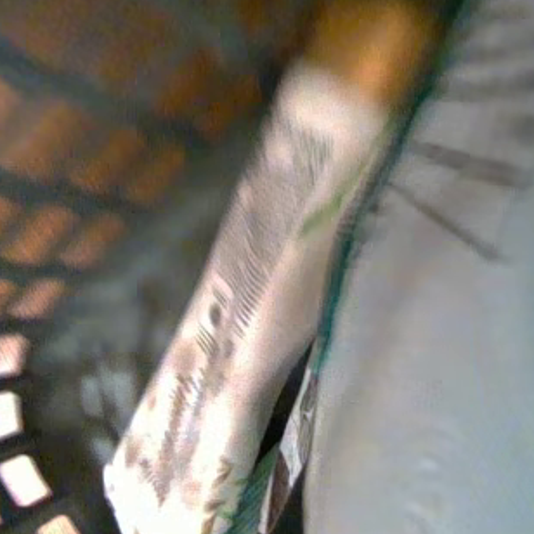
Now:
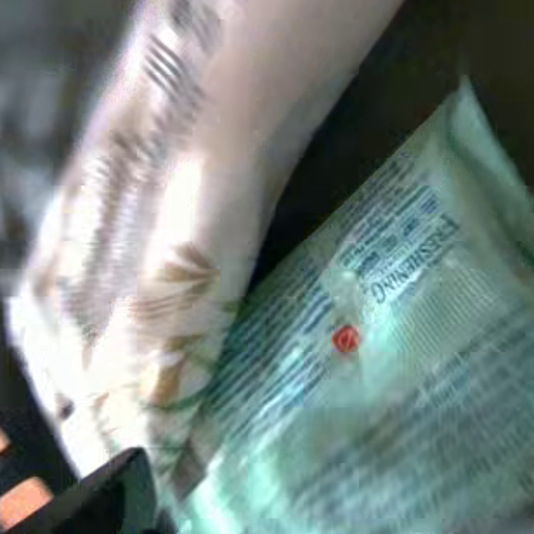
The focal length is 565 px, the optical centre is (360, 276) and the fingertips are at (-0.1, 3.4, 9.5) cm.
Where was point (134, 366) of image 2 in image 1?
[187, 520]
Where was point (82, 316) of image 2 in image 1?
[156, 486]
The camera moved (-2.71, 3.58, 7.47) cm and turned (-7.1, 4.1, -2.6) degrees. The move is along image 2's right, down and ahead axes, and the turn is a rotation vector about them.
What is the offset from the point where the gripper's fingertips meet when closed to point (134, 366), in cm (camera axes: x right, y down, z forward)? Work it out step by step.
Same point in image 1: (187, 520)
Lens distortion: small
Without the rotation = (187, 520) rotated by (7.1, -4.1, 2.6) degrees = (141, 437)
Parallax in y = 437 - 366 = 71 px
Pixels from centre = 437 - 276 = 161 px
Depth = (focal length * move down - pixels from centre * move ahead) / parallax = (565 * 3.58 - 161 * 7.47) / 71 = (2022.7 - 1202.67) / 71 = 820.03 / 71 = 11.5 cm
Right of the camera = (x - centre x) * depth / focal length = (134 - 360) * 11.5 / 565 = -4.6 cm
Down from the camera = (y - centre y) * depth / focal length = (366 - 276) * 11.5 / 565 = 1.8 cm
From the fingertips = (right, down, depth) - fingertips = (-4.6, 1.8, 11.5) - (-0.1, 3.4, 9.5) = (-4.5, -1.6, 2.0) cm
Between the fingers? no
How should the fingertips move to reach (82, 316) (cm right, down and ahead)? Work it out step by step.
Same point in image 1: (156, 486)
Lens distortion: small
Without the rotation = (156, 486) rotated by (7.1, -4.1, 2.6) degrees = (110, 404)
Parallax in y = 404 - 316 = 88 px
Pixels from centre = 404 - 276 = 128 px
Depth = (focal length * move down - pixels from centre * move ahead) / parallax = (565 * 3.58 - 128 * 7.47) / 88 = (2022.7 - 956.16) / 88 = 1066.54 / 88 = 12.1 cm
Right of the camera = (x - centre x) * depth / focal length = (82 - 360) * 12.1 / 565 = -6.0 cm
Down from the camera = (y - centre y) * depth / focal length = (316 - 276) * 12.1 / 565 = 0.9 cm
From the fingertips = (right, down, depth) - fingertips = (-6.0, 0.9, 12.1) - (-0.1, 3.4, 9.5) = (-5.9, -2.5, 2.6) cm
Between the fingers? no
